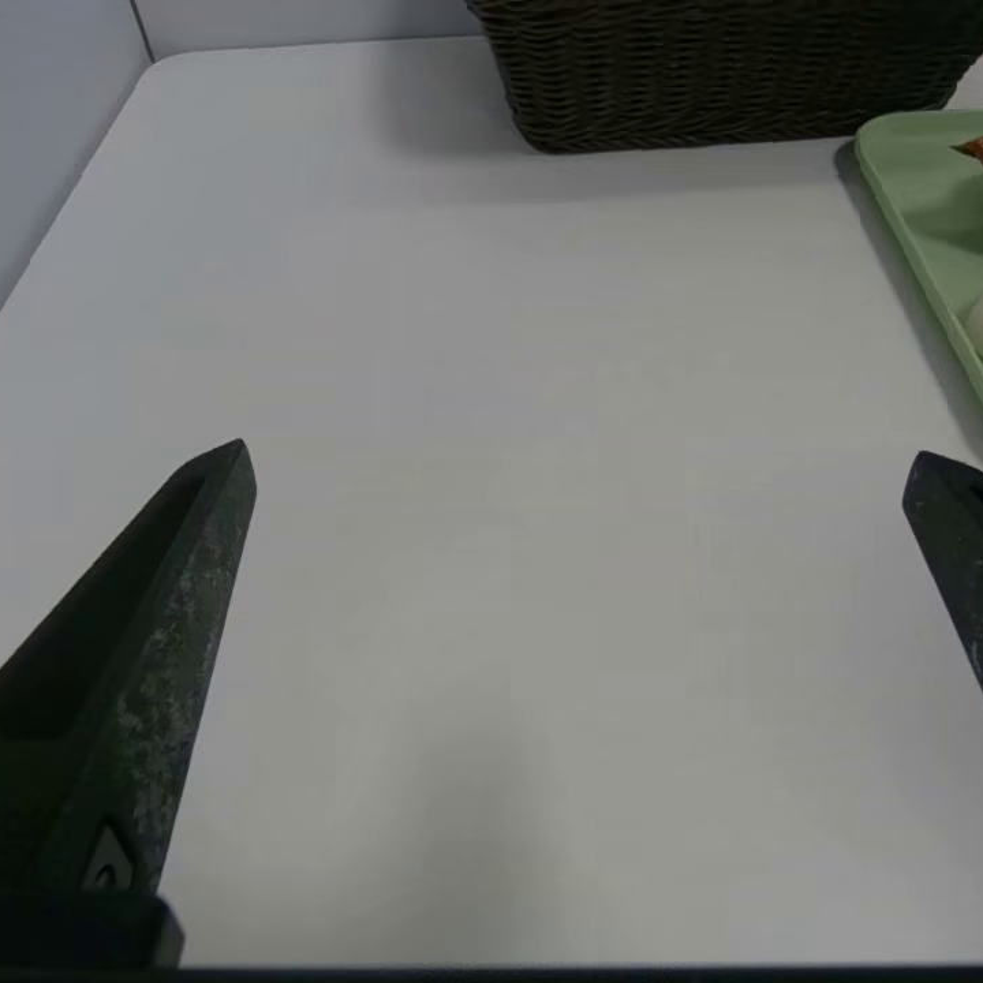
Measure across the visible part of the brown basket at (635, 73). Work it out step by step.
Actual size ≈ 23.4 cm
Edge pixels: (503, 76), (960, 76)
Size in the image = 960 - 503 = 457 px
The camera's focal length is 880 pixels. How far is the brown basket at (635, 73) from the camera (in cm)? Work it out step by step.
Distance = focal length × actual size / size in the image = 880 × 23.4 / 457 = 45.1 cm
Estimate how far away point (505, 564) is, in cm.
30.1
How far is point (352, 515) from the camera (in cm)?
31.9
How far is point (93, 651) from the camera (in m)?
0.08
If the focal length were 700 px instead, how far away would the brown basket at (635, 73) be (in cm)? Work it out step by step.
Distance = focal length × actual size / size in the image = 700 × 23.4 / 457 = 35.8 cm
